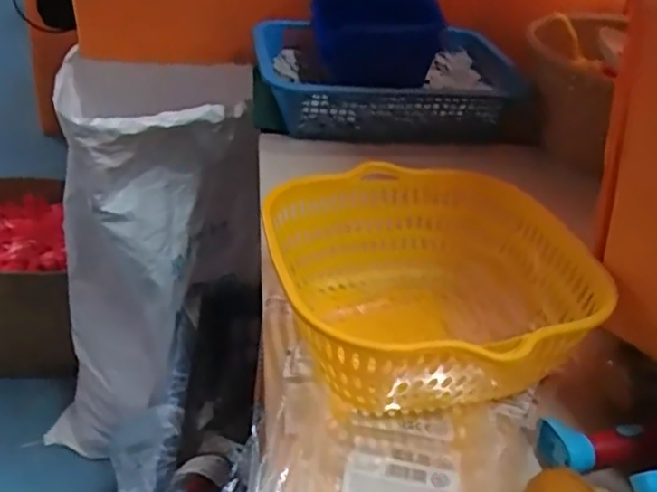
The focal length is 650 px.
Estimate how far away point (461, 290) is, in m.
0.38
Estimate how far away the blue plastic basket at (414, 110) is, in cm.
71.6
